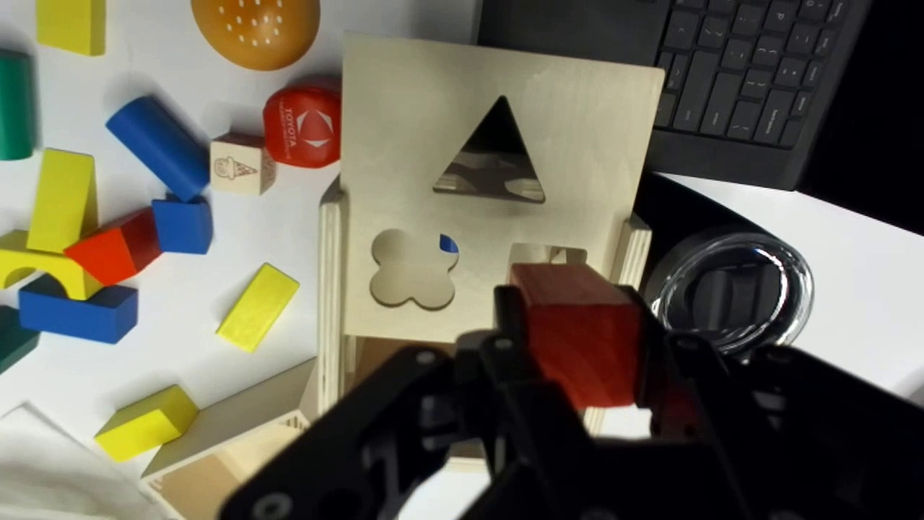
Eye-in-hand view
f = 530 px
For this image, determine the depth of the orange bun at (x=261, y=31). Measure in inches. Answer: It's roughly 11.6 in from the lens.
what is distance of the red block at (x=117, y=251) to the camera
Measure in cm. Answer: Looks like 32.2 cm.
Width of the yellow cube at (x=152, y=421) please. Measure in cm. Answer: I'd put it at 3.7 cm.
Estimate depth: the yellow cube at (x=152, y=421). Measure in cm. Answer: The yellow cube at (x=152, y=421) sits about 38.3 cm away.
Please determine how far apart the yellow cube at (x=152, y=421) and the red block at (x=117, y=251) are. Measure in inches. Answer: approx 5.4 in
